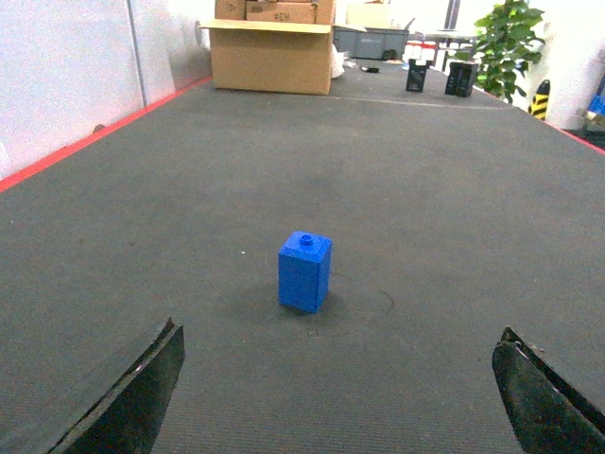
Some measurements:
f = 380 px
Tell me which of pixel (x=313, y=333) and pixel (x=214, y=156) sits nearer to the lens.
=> Pixel (x=313, y=333)
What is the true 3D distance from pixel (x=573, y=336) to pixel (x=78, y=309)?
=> Approximately 51.3 cm
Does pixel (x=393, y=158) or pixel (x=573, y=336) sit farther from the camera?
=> Pixel (x=393, y=158)
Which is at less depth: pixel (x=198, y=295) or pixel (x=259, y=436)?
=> Pixel (x=259, y=436)
